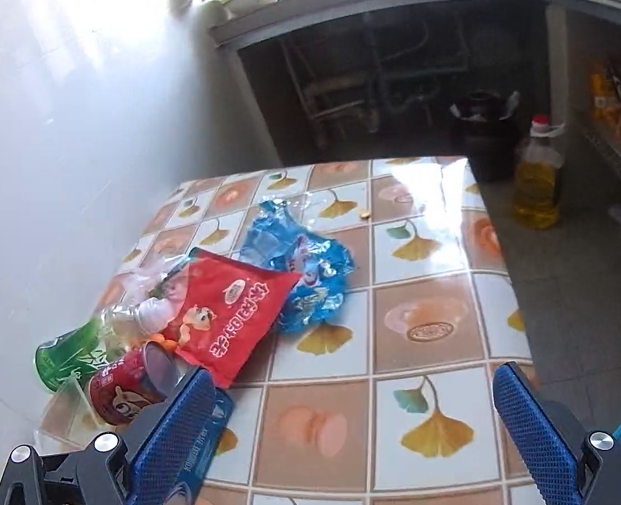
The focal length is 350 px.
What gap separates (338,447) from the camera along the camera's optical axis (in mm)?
225

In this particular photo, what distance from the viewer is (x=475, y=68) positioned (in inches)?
41.73

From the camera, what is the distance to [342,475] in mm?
207

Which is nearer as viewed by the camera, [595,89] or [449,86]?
[595,89]

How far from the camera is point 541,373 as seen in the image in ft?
1.93

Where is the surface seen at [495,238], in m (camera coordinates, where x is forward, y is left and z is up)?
(0.330, -0.194, 0.017)

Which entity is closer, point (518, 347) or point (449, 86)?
point (518, 347)

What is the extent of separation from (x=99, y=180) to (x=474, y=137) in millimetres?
1034

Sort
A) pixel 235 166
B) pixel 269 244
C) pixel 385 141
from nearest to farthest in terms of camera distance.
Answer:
pixel 269 244, pixel 235 166, pixel 385 141

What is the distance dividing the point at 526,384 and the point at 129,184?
0.74 meters

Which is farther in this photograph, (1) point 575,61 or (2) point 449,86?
(2) point 449,86

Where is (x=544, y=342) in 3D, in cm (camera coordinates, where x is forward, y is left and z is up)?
(63.3, -52.3, -20.0)

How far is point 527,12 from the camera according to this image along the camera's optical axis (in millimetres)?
833

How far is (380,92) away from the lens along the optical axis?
1.28 metres

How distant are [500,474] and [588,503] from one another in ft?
0.59

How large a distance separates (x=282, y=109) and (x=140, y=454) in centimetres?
137.8

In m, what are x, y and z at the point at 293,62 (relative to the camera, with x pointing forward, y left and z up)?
(1.357, 0.095, 0.828)

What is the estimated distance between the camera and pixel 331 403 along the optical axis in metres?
0.25

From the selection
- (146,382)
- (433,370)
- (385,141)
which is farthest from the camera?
(385,141)

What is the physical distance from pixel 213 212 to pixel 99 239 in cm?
24.2

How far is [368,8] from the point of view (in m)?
0.82

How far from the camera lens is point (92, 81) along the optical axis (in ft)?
1.77

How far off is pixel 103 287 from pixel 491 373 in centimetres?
62.3
